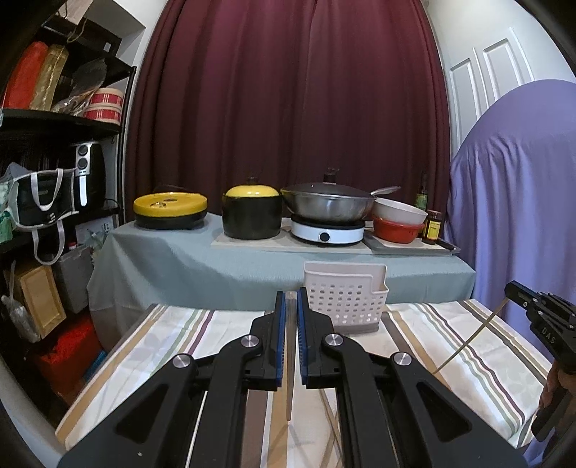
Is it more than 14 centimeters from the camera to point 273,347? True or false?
False
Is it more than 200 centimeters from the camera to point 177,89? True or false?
False
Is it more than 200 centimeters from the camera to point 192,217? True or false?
False
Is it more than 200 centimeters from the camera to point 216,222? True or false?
False
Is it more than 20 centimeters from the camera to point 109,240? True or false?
True
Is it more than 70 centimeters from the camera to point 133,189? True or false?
True
